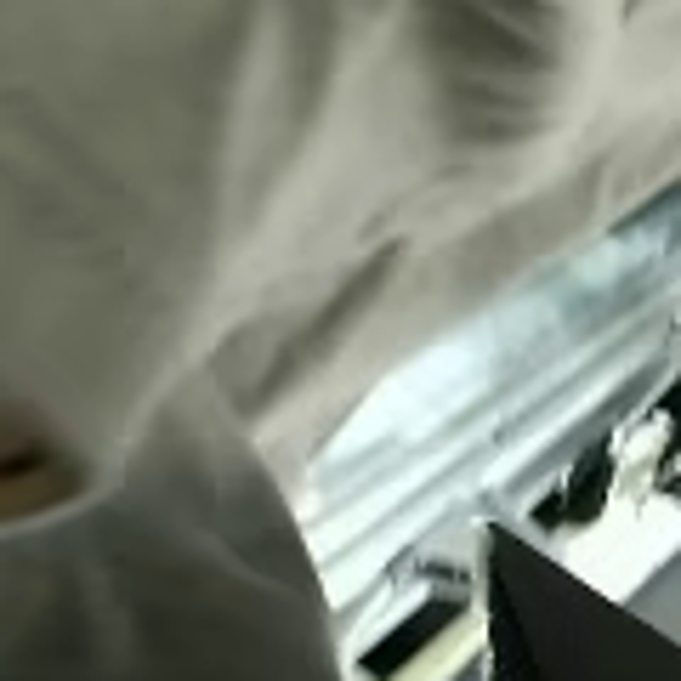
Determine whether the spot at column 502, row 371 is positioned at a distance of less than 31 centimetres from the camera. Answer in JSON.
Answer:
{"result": false}
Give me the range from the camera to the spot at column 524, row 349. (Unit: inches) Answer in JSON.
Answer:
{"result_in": 17.6}
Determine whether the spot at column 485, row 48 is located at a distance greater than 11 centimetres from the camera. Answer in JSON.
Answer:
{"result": true}
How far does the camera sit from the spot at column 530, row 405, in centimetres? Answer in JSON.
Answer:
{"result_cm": 49.5}
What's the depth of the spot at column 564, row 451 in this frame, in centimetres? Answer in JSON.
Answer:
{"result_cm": 69.8}
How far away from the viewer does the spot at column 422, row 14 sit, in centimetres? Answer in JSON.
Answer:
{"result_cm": 18.4}
